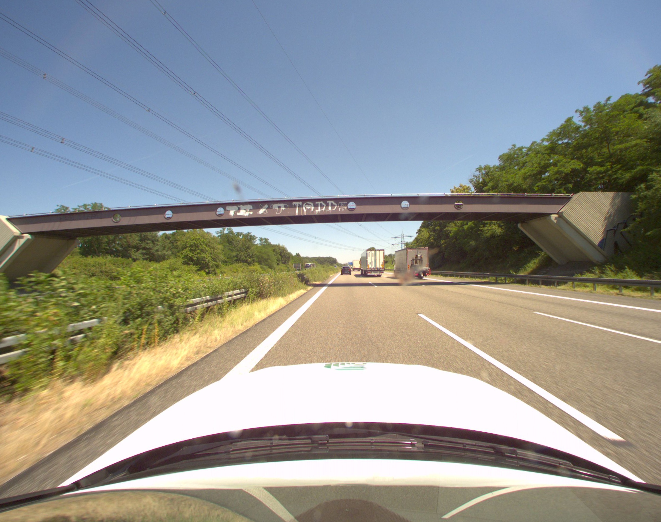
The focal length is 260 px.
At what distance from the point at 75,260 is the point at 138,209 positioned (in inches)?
813

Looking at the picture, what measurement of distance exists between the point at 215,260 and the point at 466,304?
60.5 m

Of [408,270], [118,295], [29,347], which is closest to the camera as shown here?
[29,347]

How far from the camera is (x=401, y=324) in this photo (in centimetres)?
674

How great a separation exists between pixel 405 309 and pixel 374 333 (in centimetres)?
361

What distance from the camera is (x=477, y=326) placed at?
247 inches

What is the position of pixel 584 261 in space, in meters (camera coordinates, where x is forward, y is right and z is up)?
(19.97, 20.47, -0.04)

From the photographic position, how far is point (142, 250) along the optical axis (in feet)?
182

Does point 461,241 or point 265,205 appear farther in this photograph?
point 461,241

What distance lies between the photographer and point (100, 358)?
11.9 ft

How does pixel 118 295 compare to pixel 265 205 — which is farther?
pixel 265 205

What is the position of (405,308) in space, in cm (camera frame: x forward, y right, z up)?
(932, 274, -170)

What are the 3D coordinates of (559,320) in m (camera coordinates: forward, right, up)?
(6.67, 6.15, -1.59)

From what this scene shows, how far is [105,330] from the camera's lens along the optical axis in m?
4.40

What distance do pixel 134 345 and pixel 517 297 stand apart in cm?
1408

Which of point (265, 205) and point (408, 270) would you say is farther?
point (408, 270)

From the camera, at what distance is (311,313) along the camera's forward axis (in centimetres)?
862

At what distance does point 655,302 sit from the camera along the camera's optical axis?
373 inches

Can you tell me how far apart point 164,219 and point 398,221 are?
18.7m

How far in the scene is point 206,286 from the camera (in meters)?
8.02

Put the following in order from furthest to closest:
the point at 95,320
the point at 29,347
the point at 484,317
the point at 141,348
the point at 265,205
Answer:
the point at 265,205, the point at 484,317, the point at 141,348, the point at 95,320, the point at 29,347

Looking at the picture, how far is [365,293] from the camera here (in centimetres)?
1521

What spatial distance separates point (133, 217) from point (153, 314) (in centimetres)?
1901
